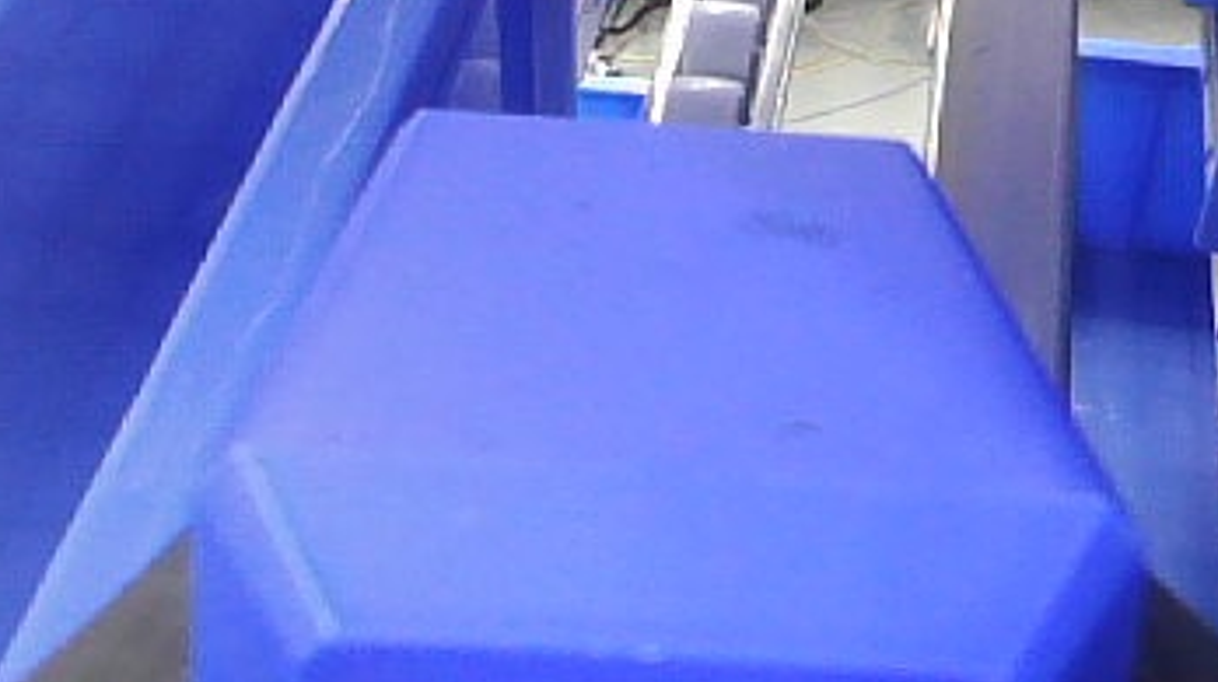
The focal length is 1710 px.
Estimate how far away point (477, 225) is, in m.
0.122
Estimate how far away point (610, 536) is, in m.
0.084
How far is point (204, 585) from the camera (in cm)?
8.3
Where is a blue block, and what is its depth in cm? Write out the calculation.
Pixel: (775, 634)
Opposite edges: (201, 592), (1135, 592)
Apparent size = 1135 - 201 = 934 px
Real size ≈ 4.6 cm
Distance = focal length · real size / apparent size = 1710 · 4.6 / 934 = 8.4 cm
